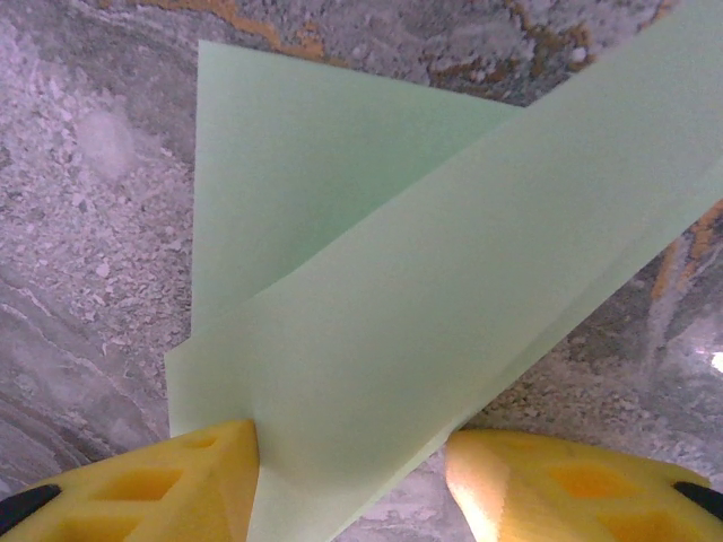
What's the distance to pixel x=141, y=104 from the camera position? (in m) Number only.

0.074

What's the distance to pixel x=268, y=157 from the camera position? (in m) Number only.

0.072

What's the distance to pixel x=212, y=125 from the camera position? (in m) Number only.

0.073

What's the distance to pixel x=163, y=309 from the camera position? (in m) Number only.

0.091

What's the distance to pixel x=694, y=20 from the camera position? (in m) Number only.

0.054

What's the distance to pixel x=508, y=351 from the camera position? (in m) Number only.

0.076

